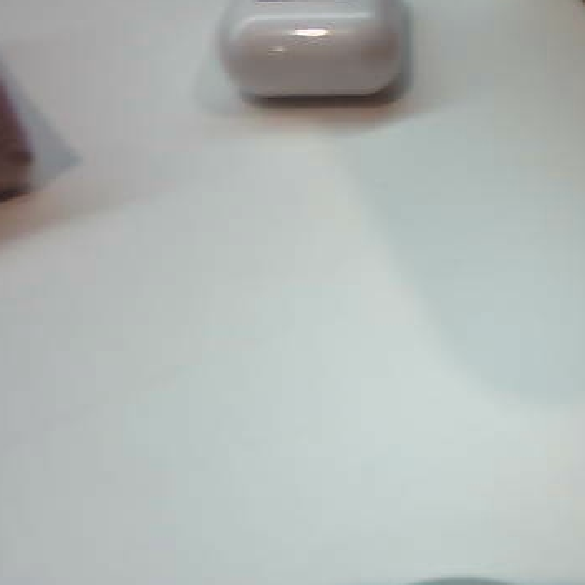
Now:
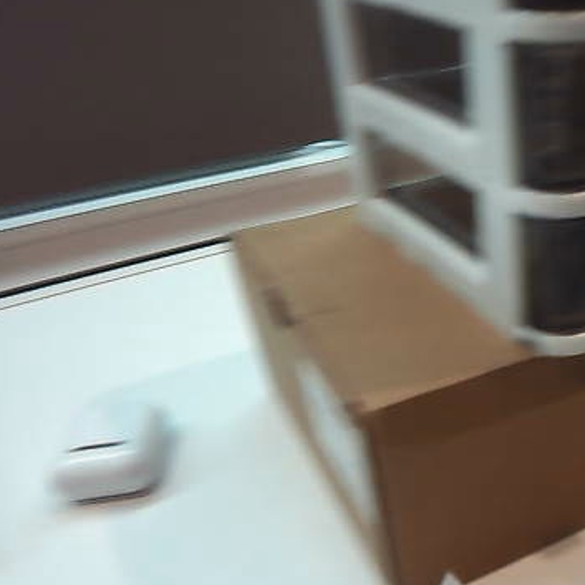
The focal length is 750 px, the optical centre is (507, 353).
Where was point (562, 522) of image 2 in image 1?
out of view
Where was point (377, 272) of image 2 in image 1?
out of view
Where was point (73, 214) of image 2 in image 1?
out of view
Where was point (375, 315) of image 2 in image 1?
out of view
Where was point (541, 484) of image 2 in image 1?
out of view
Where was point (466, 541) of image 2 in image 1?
out of view
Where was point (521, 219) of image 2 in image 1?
out of view
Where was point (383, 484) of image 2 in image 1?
out of view
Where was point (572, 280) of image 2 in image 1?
out of view
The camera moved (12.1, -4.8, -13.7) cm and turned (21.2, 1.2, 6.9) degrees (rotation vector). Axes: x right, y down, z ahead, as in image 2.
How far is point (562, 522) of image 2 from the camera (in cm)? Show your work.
Match in image 1: out of view, so can't triangulate
Depth ≈ 30.1 cm
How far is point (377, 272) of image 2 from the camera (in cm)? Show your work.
Match in image 1: out of view, so can't triangulate
Depth ≈ 30.9 cm
